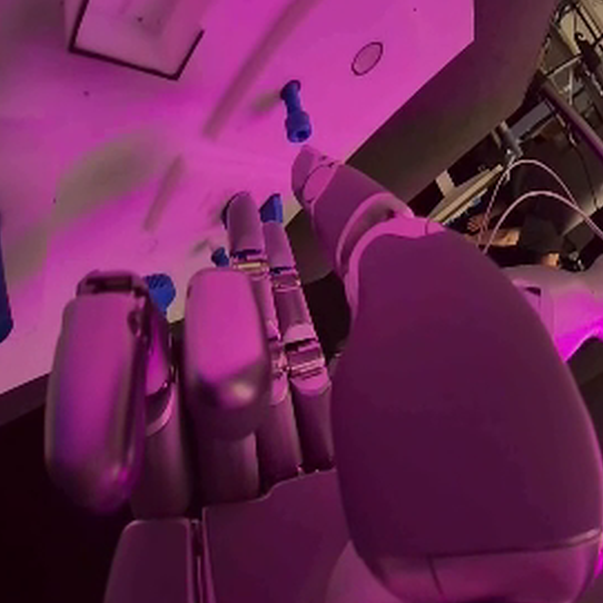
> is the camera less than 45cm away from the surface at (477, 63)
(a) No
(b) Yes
(b)
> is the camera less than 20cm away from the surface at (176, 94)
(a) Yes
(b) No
(a)
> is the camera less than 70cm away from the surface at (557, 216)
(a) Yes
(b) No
(b)
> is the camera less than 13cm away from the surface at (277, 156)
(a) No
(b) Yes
(a)
